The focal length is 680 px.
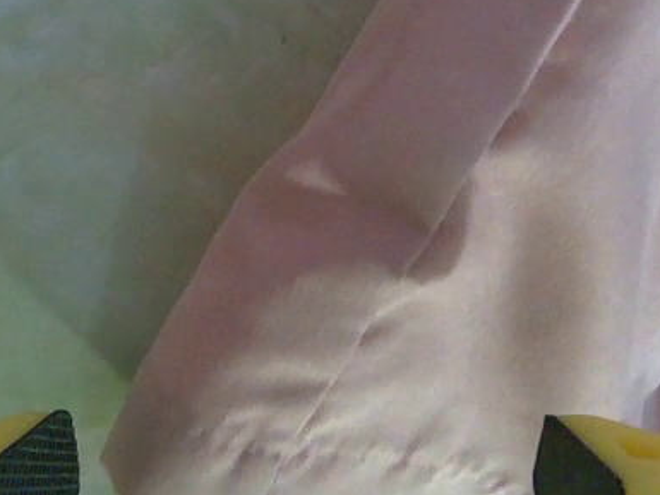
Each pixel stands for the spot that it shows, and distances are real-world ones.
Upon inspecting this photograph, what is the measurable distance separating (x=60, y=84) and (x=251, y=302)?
52 mm

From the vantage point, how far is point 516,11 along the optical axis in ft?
0.335

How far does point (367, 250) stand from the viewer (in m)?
0.104

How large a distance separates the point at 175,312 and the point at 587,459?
2.51 inches

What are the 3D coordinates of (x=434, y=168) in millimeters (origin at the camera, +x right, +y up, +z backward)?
(16, 12, -104)

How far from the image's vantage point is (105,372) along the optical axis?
4.59 inches

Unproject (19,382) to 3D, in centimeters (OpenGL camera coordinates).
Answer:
(-5.1, -2.2, -10.9)

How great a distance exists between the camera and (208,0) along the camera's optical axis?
0.427 feet

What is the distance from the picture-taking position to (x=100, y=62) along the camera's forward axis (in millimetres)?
118

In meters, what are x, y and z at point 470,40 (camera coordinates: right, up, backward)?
(0.022, 0.032, -0.103)

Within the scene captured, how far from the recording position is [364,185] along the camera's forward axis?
10.6cm

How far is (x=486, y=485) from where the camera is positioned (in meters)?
0.137

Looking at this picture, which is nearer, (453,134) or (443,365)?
(453,134)

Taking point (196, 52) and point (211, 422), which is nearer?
point (211, 422)

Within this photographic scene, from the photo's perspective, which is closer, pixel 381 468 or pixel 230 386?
pixel 230 386

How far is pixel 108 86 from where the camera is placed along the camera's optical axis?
0.389 feet

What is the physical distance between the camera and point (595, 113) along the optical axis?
0.390 ft

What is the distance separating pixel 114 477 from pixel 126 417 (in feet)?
0.033

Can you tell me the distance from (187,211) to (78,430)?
0.043 m

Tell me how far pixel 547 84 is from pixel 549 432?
5.7 cm

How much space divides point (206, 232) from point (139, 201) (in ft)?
0.047
